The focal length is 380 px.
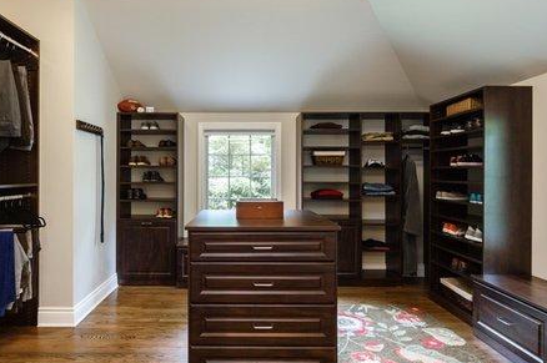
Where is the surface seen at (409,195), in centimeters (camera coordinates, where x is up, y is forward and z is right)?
(-16, 451, 158)

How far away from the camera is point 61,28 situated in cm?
312

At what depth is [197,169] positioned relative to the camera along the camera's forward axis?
4.78 m

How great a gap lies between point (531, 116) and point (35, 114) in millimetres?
4025

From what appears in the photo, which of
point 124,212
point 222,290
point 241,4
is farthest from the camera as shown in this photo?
point 124,212

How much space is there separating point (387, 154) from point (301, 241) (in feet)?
9.97

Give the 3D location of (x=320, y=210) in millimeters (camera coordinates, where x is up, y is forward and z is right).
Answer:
(-365, 4789, 582)

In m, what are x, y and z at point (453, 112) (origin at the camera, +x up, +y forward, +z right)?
(0.64, 3.64, 1.68)

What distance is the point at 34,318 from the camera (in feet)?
9.92

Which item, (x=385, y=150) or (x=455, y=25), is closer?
(x=455, y=25)

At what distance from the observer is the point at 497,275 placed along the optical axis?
3135mm

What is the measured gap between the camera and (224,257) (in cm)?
205

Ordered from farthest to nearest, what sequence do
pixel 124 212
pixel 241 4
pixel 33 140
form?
pixel 124 212 > pixel 241 4 > pixel 33 140

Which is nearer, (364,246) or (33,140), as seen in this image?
(33,140)

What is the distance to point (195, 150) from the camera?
15.7 ft

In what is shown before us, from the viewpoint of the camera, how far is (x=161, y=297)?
3.87 meters

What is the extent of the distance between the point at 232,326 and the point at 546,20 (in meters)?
2.77

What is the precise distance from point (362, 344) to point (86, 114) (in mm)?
3070

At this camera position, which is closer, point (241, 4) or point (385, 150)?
point (241, 4)

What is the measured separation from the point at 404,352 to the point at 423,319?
754mm

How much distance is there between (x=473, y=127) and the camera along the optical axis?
11.2 ft

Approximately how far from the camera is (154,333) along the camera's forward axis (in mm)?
2951

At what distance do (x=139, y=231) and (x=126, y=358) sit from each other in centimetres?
197
